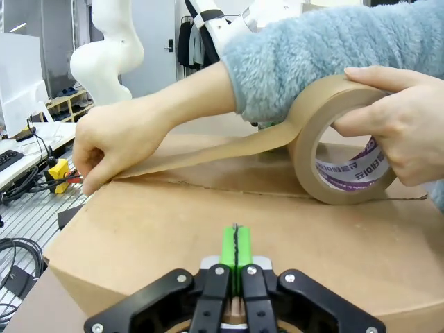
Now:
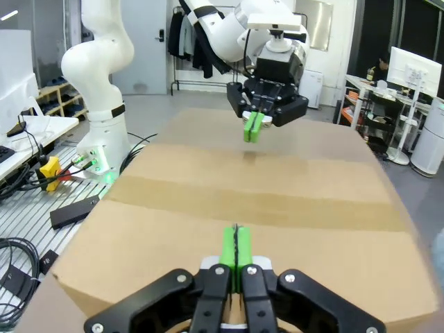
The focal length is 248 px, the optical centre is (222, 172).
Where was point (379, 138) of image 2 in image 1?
hidden
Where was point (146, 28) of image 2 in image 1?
[155, 38]
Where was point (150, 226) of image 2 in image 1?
[157, 208]
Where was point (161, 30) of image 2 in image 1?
[171, 40]
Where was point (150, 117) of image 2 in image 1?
hidden
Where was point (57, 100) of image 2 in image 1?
[68, 110]
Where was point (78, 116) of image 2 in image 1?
hidden
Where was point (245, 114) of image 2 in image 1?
moved
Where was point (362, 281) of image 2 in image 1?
[397, 262]
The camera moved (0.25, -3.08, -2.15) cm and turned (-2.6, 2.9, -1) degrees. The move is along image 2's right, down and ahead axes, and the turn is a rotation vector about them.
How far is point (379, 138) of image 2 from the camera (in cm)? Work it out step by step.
Match in image 1: hidden, so can't triangulate
Depth ~ 254.4 cm
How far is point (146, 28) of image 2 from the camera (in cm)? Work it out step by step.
Match in image 1: (155, 38)
Lens distortion: too large to triangulate
Depth ~ 323.3 cm
